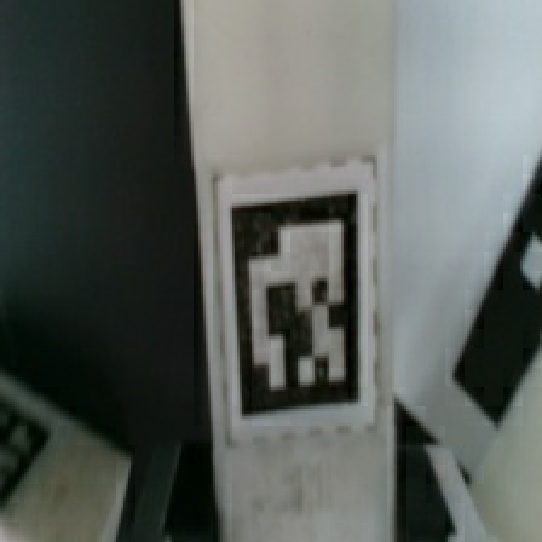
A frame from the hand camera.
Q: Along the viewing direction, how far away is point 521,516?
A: Roughly 11.6 centimetres from the viewpoint.
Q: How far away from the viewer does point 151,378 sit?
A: The depth is 11.1 centimetres.
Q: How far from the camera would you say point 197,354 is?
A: 11.1 centimetres or so.
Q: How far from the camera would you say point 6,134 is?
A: About 10.3 centimetres.
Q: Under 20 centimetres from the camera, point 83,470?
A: yes
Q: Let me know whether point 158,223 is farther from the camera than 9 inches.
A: no
